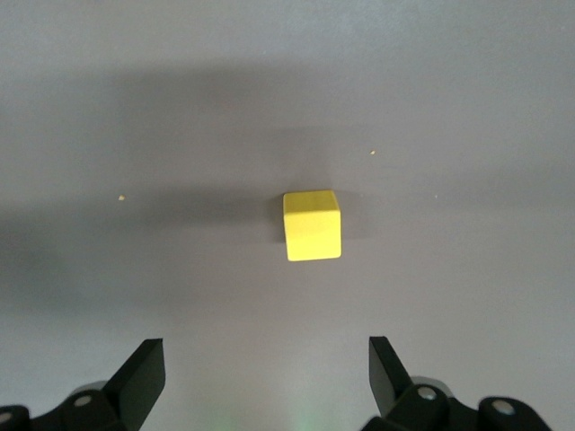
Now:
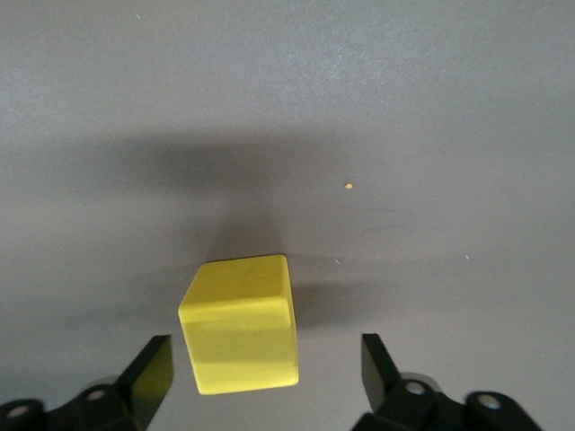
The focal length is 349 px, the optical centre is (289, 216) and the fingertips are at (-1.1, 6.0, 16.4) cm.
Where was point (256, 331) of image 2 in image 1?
[322, 227]
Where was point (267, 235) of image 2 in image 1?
[323, 178]
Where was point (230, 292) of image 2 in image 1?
[308, 207]
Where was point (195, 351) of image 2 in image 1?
[289, 236]
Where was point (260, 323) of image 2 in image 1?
[325, 223]
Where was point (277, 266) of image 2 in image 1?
[330, 195]
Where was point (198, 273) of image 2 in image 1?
[284, 198]
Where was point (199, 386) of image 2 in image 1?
[289, 256]
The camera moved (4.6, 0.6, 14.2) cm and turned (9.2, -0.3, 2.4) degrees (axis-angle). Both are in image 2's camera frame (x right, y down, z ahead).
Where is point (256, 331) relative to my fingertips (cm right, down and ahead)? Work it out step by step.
Match in image 1: (322, 227)
Lens distortion: small
With the camera's turn undone = (322, 227) rotated by (-9.2, 0.3, -2.4) degrees = (326, 282)
Parallax in x = 326 - 256 = 70 px
Pixels from centre = 326 - 289 = 37 px
Depth = (focal length * move right - pixels from centre * move ahead) / parallax = (349 * 4.6 - 37 * 14.2) / 70 = (1605.4 - 525.4) / 70 = 1080 / 70 = 15.4 cm
Right of the camera = (x - centre x) * depth / focal length = (256 - 289) * 15.4 / 349 = -1.5 cm
Down from the camera = (y - centre y) * depth / focal length = (331 - 216) * 15.4 / 349 = 5.1 cm
From the fingertips = (right, down, depth) - fingertips = (-1.5, 5.1, 15.4) - (-1.1, 6.0, 16.4) = (-0.4, -0.9, -1.0) cm
If I closed now, would that point be between the fingertips? yes
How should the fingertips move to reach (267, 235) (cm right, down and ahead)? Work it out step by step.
Match in image 1: (323, 178)
Lens distortion: small
With the camera's turn undone = (323, 178) rotated by (-9.2, 0.3, -2.4) degrees = (324, 233)
Parallax in x = 324 - 267 = 57 px
Pixels from centre = 324 - 289 = 35 px
Depth = (focal length * move right - pixels from centre * move ahead) / parallax = (349 * 4.6 - 35 * 14.2) / 57 = (1605.4 - 497) / 57 = 1108.4 / 57 = 19.4 cm
Right of the camera = (x - centre x) * depth / focal length = (267 - 289) * 19.4 / 349 = -1.2 cm
Down from the camera = (y - centre y) * depth / focal length = (235 - 216) * 19.4 / 349 = 1.1 cm
From the fingertips = (right, down, depth) - fingertips = (-1.2, 1.1, 19.4) - (-1.1, 6.0, 16.4) = (-0.1, -4.9, 3.0) cm
If I closed now, would that point be between the fingertips? no
